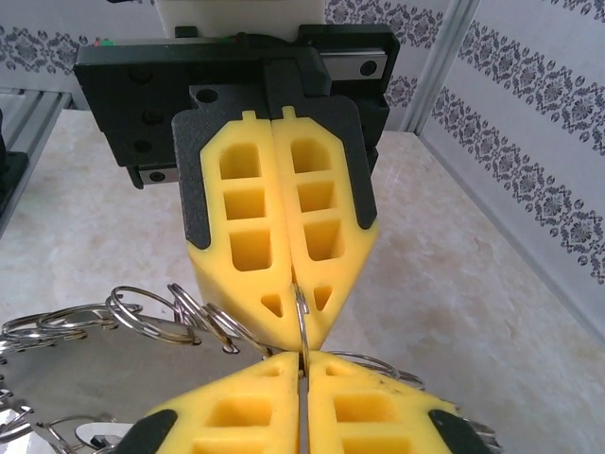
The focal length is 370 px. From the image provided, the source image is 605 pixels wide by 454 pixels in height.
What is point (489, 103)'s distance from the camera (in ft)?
2.278

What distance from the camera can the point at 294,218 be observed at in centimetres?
9.6

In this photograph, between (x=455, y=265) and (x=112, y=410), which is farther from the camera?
(x=455, y=265)

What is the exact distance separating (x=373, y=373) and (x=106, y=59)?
0.105m

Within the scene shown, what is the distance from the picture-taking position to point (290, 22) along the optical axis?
125 millimetres

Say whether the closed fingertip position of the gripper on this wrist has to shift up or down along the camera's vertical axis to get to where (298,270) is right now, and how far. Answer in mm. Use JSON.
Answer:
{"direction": "up", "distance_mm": 26}

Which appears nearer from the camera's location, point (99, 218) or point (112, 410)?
point (112, 410)

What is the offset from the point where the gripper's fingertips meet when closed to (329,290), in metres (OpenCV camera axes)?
(0.006, -0.020, 0.002)

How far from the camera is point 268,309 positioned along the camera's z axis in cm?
9.5

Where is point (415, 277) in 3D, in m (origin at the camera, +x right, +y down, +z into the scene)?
(0.152, 0.063, 0.500)

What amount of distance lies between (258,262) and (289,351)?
1.07 inches

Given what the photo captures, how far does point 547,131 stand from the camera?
585 millimetres

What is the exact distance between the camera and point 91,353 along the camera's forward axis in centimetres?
11.4

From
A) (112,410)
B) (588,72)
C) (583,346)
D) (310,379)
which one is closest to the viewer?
(310,379)

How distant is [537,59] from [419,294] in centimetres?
44.8

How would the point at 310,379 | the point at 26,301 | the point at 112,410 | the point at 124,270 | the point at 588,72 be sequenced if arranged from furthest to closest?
the point at 588,72 > the point at 124,270 > the point at 26,301 > the point at 112,410 > the point at 310,379

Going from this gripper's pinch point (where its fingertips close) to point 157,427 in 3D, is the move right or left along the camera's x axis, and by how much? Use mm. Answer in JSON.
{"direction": "left", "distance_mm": 24}

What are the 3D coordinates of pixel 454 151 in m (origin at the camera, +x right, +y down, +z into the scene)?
(0.321, -0.168, 0.784)

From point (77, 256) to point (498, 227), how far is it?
0.646m

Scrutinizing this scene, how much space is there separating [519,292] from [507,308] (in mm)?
47

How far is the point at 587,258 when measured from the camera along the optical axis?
528 mm

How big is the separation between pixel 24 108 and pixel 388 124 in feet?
2.390

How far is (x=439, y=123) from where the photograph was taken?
82.8 centimetres

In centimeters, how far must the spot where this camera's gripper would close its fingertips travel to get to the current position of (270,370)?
1.6

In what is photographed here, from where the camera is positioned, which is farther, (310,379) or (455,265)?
(455,265)

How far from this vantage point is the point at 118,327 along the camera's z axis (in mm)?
107

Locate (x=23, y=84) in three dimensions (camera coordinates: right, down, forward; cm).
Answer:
(-49.6, -25.9, 65.2)
